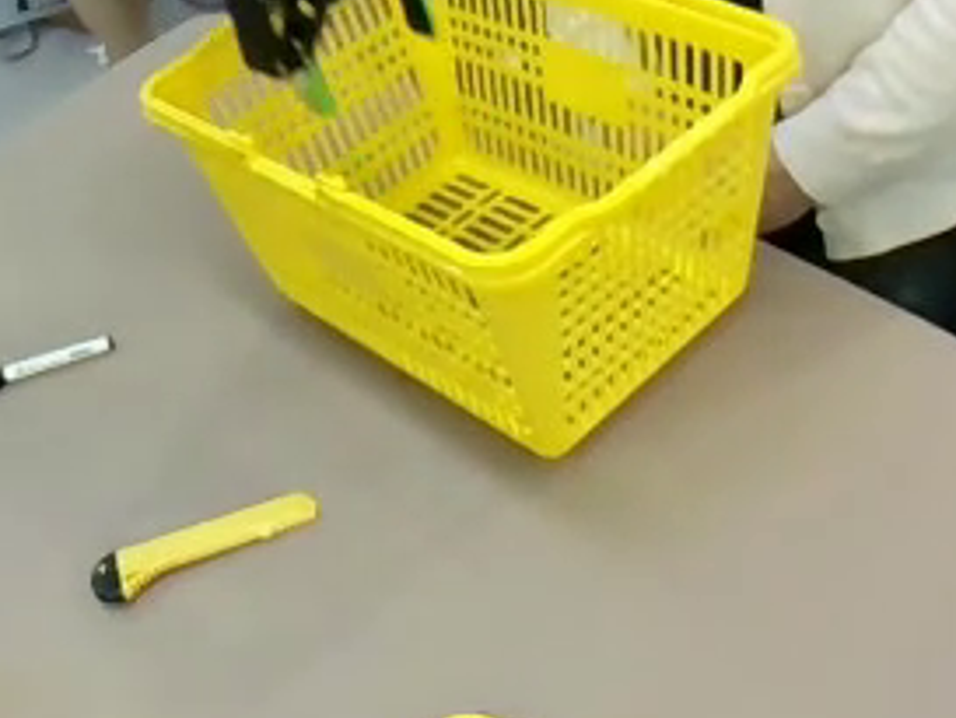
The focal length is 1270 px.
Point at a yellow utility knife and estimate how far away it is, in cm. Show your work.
Position in the image: (124, 572)
Edges: (92, 589), (307, 495)
Size in pixels = √((307 - 92)² + (589 - 495)²) = 235 px
Actual size ≈ 14.3 cm
Distance = focal length · actual size / size in pixels = 1270 · 14.3 / 235 = 77.3 cm
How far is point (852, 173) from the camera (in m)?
0.752
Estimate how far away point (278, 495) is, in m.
0.790
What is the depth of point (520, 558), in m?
0.705
